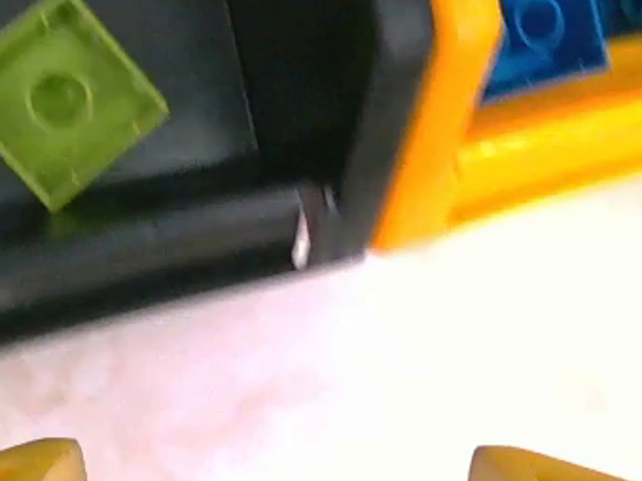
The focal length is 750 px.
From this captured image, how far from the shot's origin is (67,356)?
6.84 inches

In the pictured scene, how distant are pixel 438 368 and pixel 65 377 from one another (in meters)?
0.10

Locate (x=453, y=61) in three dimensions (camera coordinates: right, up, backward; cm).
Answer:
(2.0, 2.7, -11.5)

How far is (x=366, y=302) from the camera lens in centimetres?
19.8

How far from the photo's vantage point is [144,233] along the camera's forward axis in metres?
0.13

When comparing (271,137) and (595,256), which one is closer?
(271,137)

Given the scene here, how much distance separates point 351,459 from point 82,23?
12.9cm

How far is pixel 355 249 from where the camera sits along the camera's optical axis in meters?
0.15

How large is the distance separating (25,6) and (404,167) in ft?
0.30

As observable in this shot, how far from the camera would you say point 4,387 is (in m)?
0.17

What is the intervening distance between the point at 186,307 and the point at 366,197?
64 millimetres

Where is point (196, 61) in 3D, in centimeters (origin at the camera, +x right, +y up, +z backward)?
(-3.0, 4.3, -17.4)

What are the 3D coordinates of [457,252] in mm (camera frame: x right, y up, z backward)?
(37, -3, -206)

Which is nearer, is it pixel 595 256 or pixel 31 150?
pixel 31 150

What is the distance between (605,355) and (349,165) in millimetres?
132

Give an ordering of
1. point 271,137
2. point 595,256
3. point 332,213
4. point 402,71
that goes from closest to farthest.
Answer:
point 402,71, point 332,213, point 271,137, point 595,256

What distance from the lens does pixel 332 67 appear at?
0.415 ft

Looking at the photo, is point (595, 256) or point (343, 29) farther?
point (595, 256)

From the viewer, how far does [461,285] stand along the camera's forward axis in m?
0.21

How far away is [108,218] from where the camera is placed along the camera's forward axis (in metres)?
0.14

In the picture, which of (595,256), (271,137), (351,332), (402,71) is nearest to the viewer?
(402,71)

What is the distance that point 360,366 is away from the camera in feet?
0.65

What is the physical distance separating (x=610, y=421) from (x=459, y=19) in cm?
16.0
